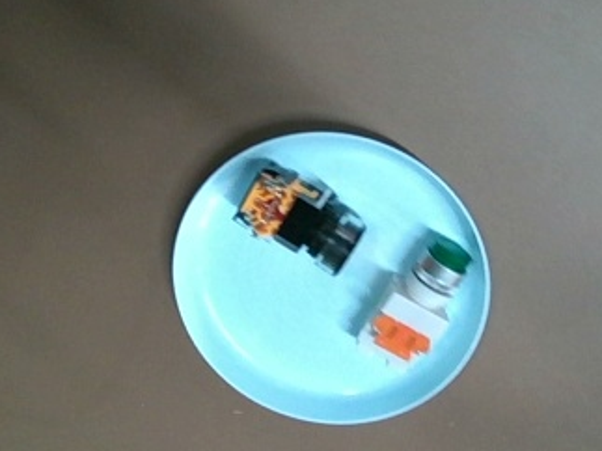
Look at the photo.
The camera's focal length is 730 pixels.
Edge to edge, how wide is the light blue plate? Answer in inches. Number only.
7
